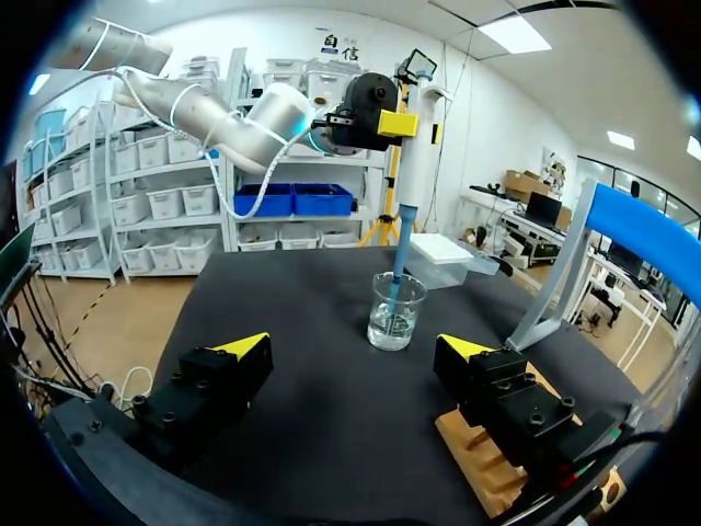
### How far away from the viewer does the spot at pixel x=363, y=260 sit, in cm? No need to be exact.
Roughly 50 cm

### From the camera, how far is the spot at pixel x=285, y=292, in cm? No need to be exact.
Roughly 37 cm

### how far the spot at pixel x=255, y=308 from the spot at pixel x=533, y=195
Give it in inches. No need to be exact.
Roughly 90 in

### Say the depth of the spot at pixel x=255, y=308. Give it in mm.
Roughly 320 mm

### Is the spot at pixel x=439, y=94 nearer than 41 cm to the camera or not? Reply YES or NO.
YES

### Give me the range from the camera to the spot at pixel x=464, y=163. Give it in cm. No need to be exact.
Roughly 240 cm

